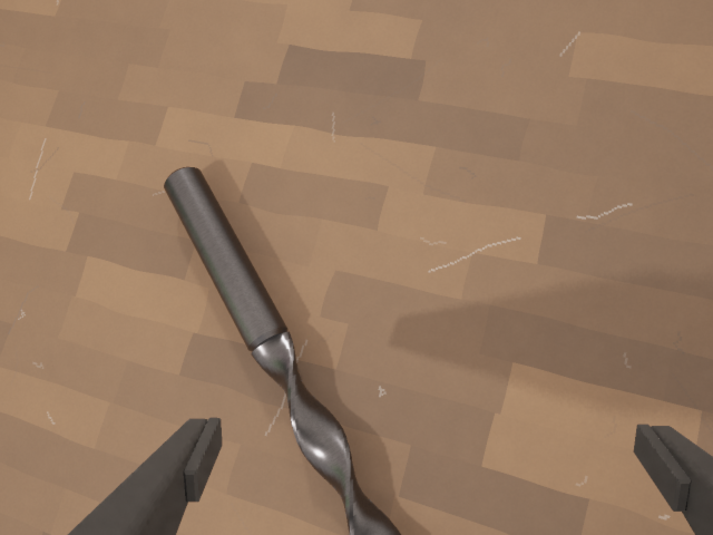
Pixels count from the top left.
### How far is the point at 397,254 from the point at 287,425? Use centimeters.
Best guess: 5.3 centimeters.

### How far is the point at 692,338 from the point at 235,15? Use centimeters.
Best guess: 15.9 centimeters.

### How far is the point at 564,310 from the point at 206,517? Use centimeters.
Best guess: 10.6 centimeters.

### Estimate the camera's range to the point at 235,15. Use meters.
That's 0.209 meters.

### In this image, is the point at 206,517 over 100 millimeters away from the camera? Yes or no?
Yes

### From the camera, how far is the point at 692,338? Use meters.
0.155 meters or so.

